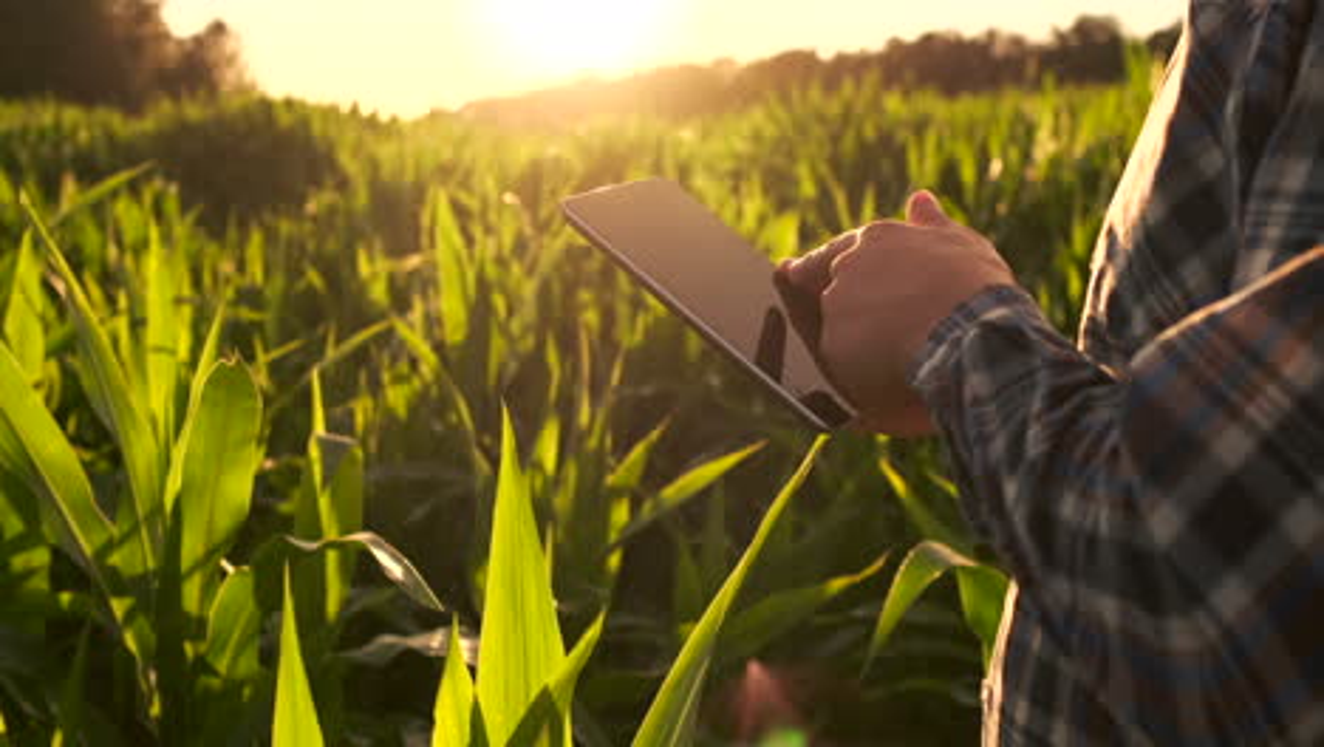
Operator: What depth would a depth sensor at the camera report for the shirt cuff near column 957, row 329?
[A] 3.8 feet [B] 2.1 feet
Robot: A
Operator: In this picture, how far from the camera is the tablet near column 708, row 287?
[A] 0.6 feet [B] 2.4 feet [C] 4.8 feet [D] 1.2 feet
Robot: C
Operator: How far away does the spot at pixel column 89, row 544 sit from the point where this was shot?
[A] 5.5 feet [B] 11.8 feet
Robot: A
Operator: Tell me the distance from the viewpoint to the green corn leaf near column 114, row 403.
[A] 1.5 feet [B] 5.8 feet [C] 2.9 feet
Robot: B
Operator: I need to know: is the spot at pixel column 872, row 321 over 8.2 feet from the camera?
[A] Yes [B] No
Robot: B
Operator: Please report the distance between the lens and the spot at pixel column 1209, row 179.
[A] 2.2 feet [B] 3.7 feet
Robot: B
